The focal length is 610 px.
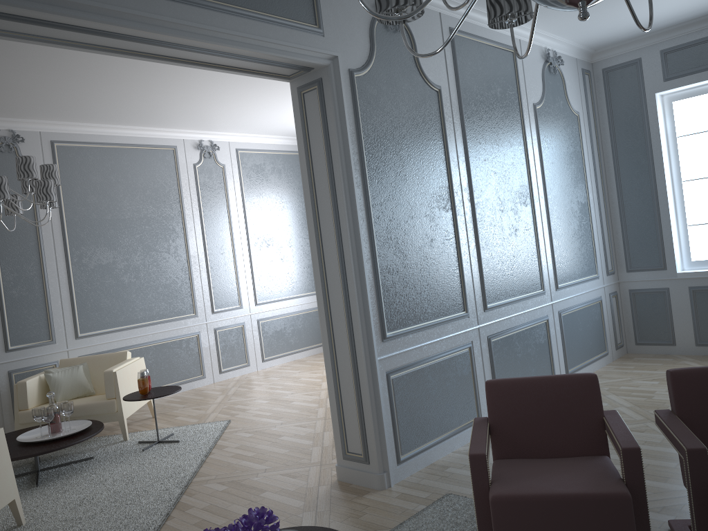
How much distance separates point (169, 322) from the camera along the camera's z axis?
6.33 meters

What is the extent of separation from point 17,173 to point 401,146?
2.35 m

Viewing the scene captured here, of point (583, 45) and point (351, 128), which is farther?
point (583, 45)

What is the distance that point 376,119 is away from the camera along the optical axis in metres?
3.34

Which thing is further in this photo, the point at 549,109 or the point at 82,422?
the point at 549,109

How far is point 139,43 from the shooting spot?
99.2 inches

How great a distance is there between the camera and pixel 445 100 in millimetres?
3829

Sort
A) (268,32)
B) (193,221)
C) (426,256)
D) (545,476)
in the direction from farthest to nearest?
(193,221) > (426,256) > (268,32) > (545,476)

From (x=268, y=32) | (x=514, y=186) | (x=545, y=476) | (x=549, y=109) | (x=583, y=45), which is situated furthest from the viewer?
(x=583, y=45)

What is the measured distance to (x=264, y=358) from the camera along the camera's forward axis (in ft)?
23.4

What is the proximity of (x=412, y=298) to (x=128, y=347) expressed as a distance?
3655 millimetres

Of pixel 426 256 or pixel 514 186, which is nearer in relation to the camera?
pixel 426 256

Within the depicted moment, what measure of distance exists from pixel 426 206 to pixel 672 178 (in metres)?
2.97

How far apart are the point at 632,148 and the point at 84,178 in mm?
5033

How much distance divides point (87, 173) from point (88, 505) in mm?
3430

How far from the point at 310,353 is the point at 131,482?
4034 mm

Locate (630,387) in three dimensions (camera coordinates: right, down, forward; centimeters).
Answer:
(201, 97, 446)

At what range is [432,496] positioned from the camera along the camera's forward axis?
298cm

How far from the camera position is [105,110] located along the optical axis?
17.9 feet

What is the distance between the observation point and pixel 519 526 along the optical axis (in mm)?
2021

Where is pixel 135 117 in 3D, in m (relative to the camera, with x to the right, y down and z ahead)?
(-2.06, -1.30, 5.80)

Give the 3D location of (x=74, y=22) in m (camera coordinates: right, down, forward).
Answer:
(-1.02, -0.85, 2.24)

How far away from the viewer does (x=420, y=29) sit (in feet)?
12.1
